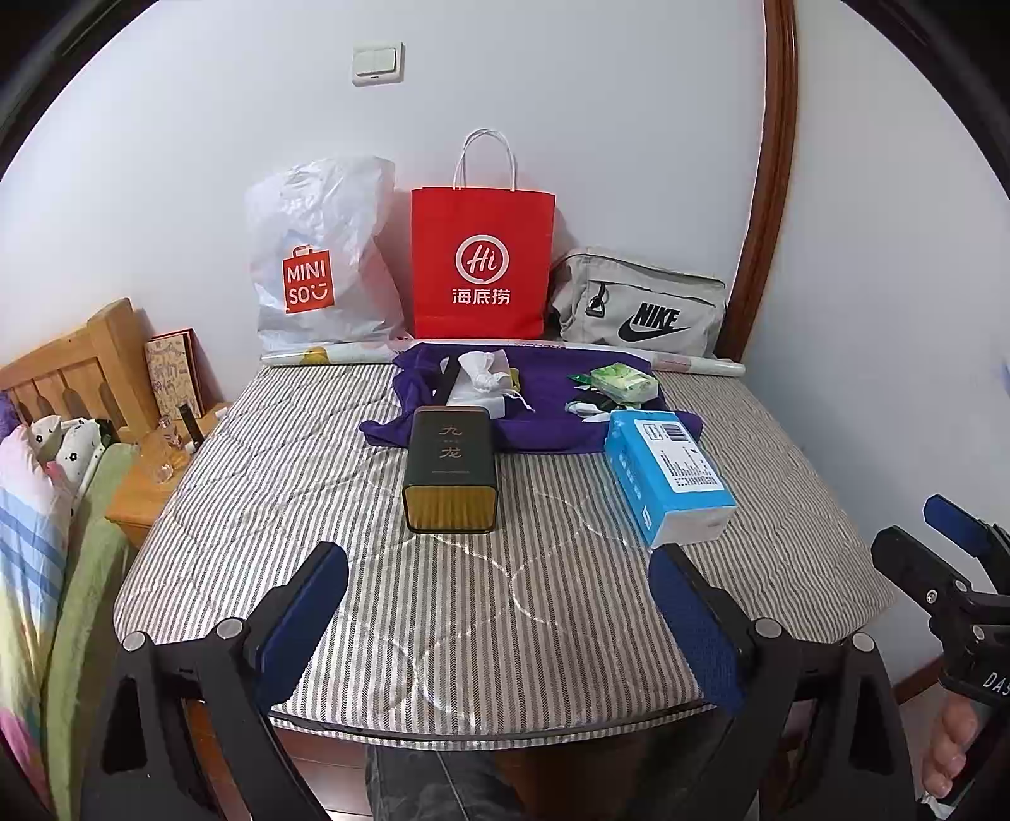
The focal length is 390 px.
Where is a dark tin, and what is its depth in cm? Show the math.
Pixel: (450, 471)
Edge pixels: (404, 470), (495, 470)
Apparent size = 495 - 404 = 91 px
Physical size ≈ 7.8 cm
Depth = focal length * physical size / apparent size = 390 * 7.8 / 91 = 33.4 cm
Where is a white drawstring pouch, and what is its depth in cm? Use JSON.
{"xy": [479, 378], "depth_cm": 45.2}
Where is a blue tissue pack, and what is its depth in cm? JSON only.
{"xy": [668, 479], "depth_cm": 33.9}
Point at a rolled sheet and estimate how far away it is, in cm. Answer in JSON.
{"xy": [334, 354], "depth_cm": 57.8}
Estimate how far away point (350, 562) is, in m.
0.32
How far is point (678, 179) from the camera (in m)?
0.59
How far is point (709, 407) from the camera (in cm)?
58.0
